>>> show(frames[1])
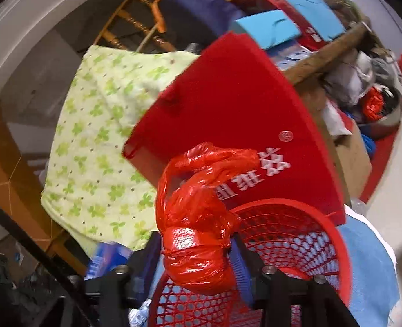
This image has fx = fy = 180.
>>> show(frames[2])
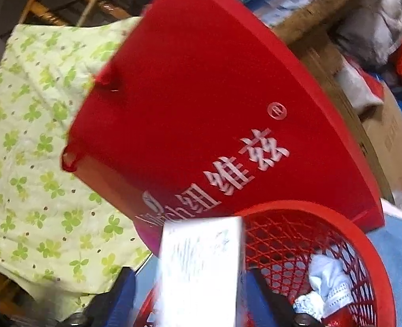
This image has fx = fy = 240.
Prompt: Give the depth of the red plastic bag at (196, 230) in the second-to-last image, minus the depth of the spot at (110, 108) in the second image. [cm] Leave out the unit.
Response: -11.2

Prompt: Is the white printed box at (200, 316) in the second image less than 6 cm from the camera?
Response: No

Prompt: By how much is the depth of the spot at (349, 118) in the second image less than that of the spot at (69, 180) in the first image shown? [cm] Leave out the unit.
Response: 54.3

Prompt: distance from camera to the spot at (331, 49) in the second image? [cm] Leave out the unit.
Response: 47.0

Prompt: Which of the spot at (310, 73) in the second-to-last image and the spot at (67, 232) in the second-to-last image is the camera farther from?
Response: spot at (67, 232) in the second-to-last image

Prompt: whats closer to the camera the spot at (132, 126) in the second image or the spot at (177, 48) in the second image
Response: spot at (177, 48) in the second image

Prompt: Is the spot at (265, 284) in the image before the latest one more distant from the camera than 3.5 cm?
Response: Yes

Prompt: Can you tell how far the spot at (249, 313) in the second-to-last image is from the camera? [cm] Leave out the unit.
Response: 18.9

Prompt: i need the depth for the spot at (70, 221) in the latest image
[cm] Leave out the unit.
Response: 99.9

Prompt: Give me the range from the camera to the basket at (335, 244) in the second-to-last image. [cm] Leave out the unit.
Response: 10.7

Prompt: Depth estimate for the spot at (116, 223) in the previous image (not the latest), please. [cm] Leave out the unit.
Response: 96.7

